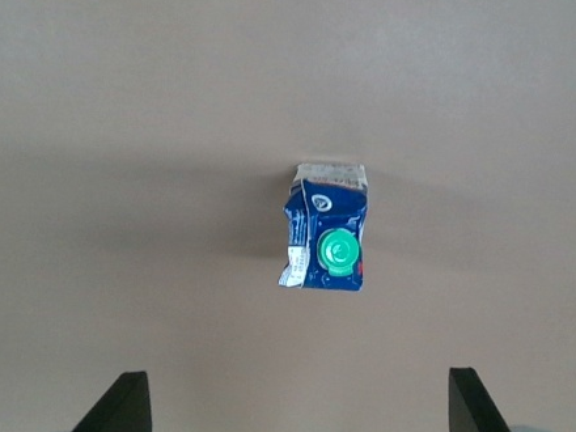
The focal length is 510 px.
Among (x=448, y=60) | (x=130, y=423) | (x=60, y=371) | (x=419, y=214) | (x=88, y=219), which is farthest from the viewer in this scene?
(x=60, y=371)

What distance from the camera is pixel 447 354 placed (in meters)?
0.61

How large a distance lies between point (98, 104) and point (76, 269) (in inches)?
7.87

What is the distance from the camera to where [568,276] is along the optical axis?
0.58 m

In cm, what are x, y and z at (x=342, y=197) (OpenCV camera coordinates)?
(4.4, -1.5, 40.7)

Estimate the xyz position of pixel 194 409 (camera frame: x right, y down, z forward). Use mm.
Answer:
(-117, 244, 663)

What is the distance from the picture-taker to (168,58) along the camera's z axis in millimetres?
566

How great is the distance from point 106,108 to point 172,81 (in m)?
0.08

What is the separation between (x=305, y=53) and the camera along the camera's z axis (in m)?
0.55

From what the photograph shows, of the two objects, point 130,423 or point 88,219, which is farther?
point 88,219

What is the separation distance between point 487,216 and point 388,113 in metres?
0.17

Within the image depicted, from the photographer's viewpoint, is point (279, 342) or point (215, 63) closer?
point (215, 63)

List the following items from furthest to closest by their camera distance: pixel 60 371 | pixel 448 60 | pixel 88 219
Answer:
pixel 60 371
pixel 88 219
pixel 448 60

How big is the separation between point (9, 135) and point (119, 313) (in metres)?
0.24

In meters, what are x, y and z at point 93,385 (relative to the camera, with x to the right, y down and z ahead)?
(-0.243, 0.213, 0.669)

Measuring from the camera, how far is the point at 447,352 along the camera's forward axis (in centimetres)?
61.4

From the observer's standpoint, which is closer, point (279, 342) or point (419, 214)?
point (419, 214)

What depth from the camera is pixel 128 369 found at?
0.66 metres

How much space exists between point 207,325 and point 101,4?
387 millimetres

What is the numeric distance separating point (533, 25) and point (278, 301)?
0.43 meters

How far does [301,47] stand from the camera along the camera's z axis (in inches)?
21.60

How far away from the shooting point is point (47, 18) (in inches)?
22.40

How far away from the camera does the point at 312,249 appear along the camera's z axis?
393 mm
